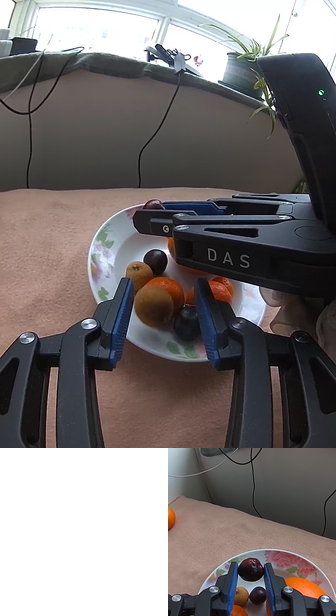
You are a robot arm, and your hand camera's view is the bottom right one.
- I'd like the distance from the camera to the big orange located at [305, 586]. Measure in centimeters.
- 10.3 cm.
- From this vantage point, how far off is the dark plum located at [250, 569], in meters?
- 0.109 m.
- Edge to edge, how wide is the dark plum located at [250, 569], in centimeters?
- 2.4 cm.
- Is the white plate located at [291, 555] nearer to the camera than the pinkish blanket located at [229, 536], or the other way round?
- The white plate.
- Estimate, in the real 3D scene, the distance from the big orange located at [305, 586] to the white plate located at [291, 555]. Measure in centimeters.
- 6.3 cm.
